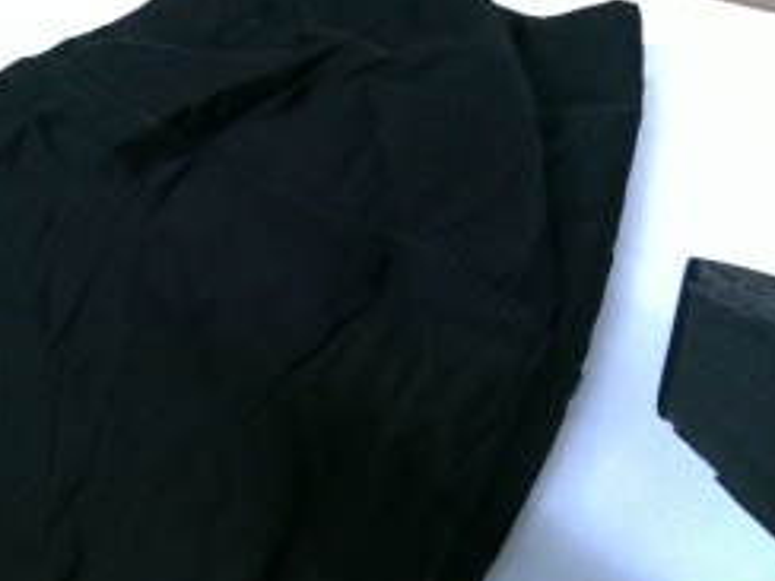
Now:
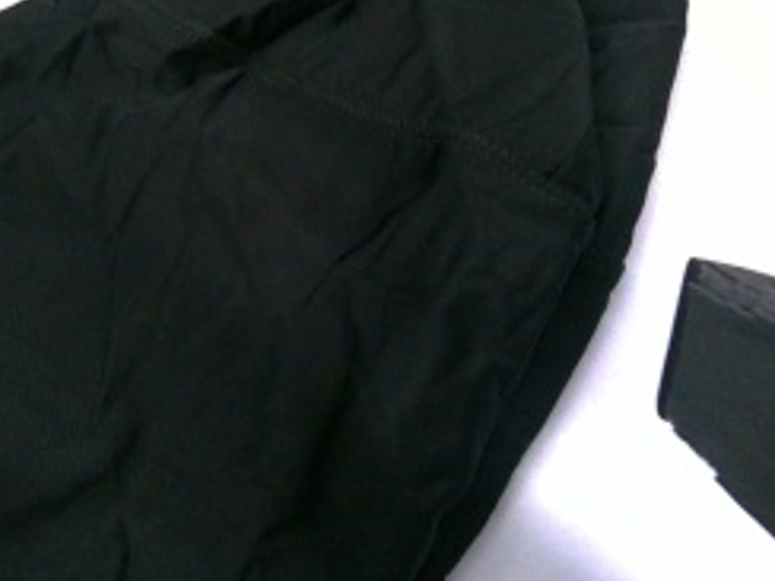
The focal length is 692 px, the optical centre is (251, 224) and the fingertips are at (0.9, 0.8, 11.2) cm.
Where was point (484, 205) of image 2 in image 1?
[434, 319]
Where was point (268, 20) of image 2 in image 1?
[217, 107]
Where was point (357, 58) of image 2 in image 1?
[307, 150]
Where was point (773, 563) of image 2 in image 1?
out of view
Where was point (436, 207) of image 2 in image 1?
[385, 321]
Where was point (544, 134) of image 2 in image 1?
[495, 241]
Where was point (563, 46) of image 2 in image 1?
[515, 139]
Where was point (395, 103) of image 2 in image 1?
[345, 199]
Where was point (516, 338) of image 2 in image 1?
[467, 466]
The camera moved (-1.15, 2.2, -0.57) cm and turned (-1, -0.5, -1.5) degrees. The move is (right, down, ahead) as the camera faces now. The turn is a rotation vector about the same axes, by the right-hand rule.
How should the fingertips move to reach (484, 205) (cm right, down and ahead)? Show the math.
In image 1: (434, 319)
Lens distortion: small
With the camera's turn undone = (434, 319) rotated by (1, 0.5, 1.5) degrees = (438, 312)
Disparity in y = 312 - 205 = 107 px
Pixels from centre = 312 - 224 = 88 px
Depth = (focal length * move down - pixels from centre * move ahead) / disparity = (692 * 2.2 - 88 * (-0.57)) / 107 = (1522.4 - (-50.16)) / 107 = 1572.56 / 107 = 14.7 cm
Right of the camera = (x - centre x) * depth / focal length = (484 - 251) * 14.7 / 692 = 4.9 cm
Down from the camera = (y - centre y) * depth / focal length = (205 - 224) * 14.7 / 692 = -0.4 cm
Offset = (right, down, depth) - fingertips = (4.9, -0.4, 14.7) - (0.9, 0.8, 11.2) = (4.0, -1.2, 3.5) cm
Would the fingertips close on that exact spot? no
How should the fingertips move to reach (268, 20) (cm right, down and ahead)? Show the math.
In image 1: (217, 107)
Lens distortion: small
With the camera's turn undone = (217, 107) rotated by (1, 0.5, 1.5) degrees = (226, 94)
Disparity in y = 94 - 20 = 74 px
Pixels from centre = 94 - 224 = -130 px
Depth = (focal length * move down - pixels from centre * move ahead) / disparity = (692 * 2.2 - (-130) * (-0.57)) / 74 = (1522.4 - 74.1) / 74 = 1448.3 / 74 = 19.6 cm
Right of the camera = (x - centre x) * depth / focal length = (268 - 251) * 19.6 / 692 = 0.5 cm
Down from the camera = (y - centre y) * depth / focal length = (20 - 224) * 19.6 / 692 = -5.8 cm
Offset = (right, down, depth) - fingertips = (0.5, -5.8, 19.6) - (0.9, 0.8, 11.2) = (-0.4, -6.6, 8.4) cm
Would the fingertips close on that exact spot? no
